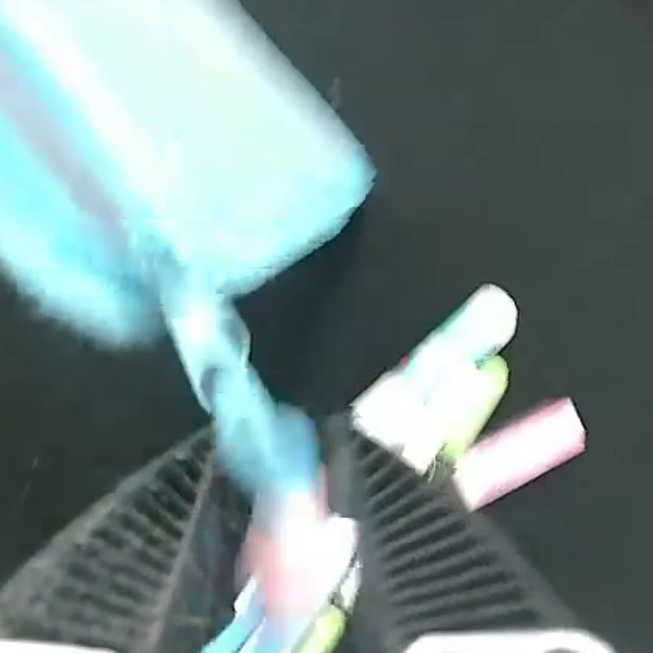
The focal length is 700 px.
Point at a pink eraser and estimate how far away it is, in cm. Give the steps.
Location: (544, 437)
Opposite edges: (505, 428), (532, 478)
Apparent span = √((532 − 505)² + (478 − 428)²) = 57 px
Physical span ≈ 2.4 cm
Depth = focal length × physical span / apparent span = 700 × 2.4 / 57 = 29.5 cm
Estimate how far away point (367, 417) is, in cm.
28.2
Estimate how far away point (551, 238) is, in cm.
32.1
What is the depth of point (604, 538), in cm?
30.0
